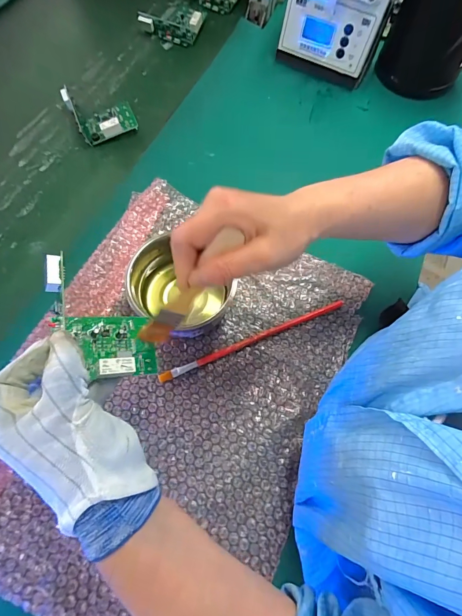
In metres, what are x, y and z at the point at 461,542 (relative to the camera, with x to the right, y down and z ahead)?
(0.103, 0.105, 0.147)

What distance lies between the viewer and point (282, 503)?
350 millimetres

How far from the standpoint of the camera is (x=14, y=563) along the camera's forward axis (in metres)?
0.32

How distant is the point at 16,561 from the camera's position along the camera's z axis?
12.72 inches

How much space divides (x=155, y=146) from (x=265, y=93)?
22.3 centimetres

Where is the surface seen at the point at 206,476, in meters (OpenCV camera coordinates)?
(-0.027, 0.183, 0.355)

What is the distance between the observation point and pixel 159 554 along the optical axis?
7.87 inches

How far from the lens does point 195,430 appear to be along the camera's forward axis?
0.37 metres

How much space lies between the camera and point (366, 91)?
569 millimetres

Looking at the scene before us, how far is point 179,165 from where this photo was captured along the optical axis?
1.677 feet

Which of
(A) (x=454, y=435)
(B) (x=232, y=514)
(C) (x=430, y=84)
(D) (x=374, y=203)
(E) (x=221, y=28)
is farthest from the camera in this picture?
(E) (x=221, y=28)

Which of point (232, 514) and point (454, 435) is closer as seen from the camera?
point (454, 435)

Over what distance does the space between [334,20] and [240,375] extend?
1.830 feet

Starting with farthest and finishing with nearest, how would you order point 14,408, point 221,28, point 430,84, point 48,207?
point 221,28, point 430,84, point 48,207, point 14,408

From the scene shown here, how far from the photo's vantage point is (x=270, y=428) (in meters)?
0.37

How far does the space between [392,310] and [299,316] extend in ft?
0.39

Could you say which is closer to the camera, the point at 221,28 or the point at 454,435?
the point at 454,435

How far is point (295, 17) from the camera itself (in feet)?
1.74

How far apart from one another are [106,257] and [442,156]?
14.78 inches

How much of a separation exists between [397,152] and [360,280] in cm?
18.5

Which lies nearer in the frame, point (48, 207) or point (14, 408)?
point (14, 408)

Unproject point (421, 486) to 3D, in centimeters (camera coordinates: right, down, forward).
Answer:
(9.6, 9.0, 16.4)

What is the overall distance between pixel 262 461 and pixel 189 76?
25.34 inches
